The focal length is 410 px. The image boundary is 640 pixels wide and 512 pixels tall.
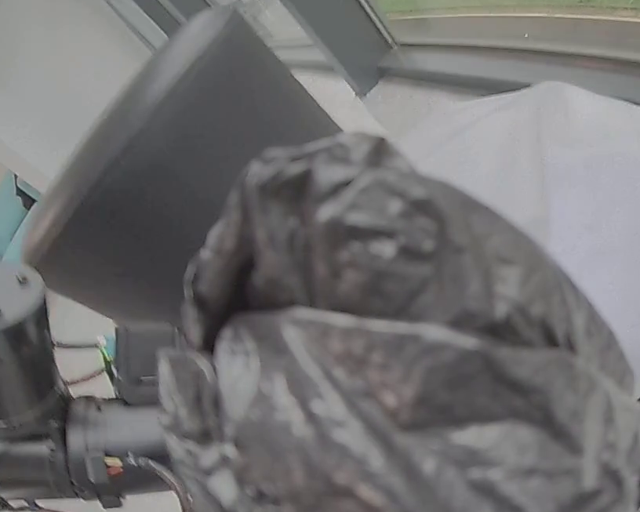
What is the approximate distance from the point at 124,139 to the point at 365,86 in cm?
90.6

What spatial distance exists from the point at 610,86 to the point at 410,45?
1.977 ft

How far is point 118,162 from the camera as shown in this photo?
283mm

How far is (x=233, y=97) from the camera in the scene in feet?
1.021

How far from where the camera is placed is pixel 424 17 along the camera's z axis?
2.678ft

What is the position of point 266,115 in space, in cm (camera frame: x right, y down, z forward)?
(-4.7, -11.1, 33.2)

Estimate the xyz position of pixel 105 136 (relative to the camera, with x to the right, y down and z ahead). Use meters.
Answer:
(-0.160, -0.082, 0.294)

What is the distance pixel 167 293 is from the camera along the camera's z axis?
1.145ft

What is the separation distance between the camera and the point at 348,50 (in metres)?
1.002

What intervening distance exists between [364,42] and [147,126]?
2.891ft

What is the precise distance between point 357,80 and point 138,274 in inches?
35.26

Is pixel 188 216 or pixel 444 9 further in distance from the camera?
pixel 444 9

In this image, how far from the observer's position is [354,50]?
1.006 metres

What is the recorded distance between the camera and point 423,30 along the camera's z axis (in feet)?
2.844

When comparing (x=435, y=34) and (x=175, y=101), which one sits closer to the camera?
(x=175, y=101)

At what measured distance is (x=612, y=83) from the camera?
477 millimetres

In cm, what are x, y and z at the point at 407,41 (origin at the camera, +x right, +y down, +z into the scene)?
(19.6, -55.2, 96.0)

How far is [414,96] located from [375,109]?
0.125m

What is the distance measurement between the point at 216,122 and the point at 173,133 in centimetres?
3.2

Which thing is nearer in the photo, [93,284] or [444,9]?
[93,284]

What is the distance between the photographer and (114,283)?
13.17 inches
